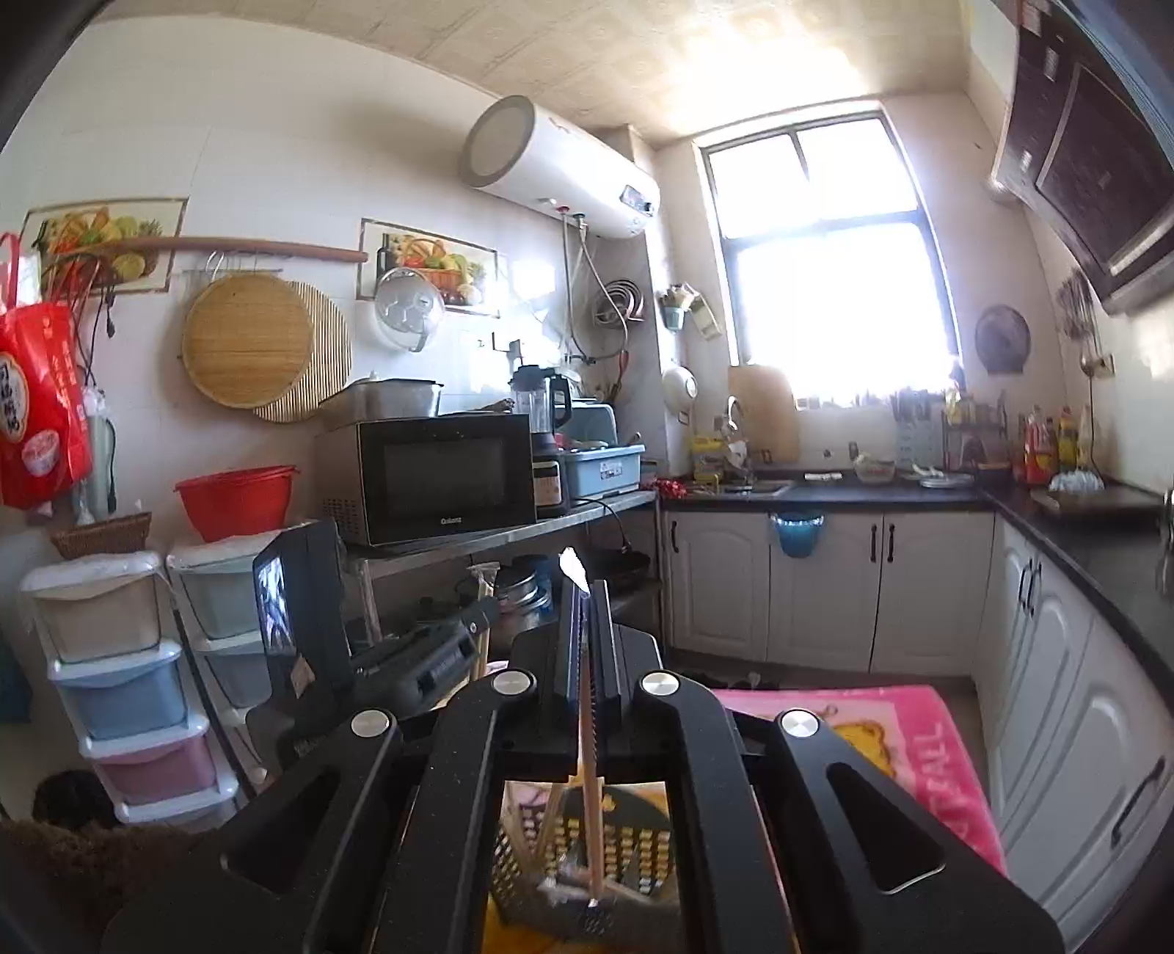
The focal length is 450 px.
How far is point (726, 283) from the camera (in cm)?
205.4
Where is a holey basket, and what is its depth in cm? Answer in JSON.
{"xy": [633, 820], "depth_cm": 27.7}
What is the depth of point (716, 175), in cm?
204.9
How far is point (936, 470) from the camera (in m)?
1.404
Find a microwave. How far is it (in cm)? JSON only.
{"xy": [405, 478], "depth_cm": 89.4}
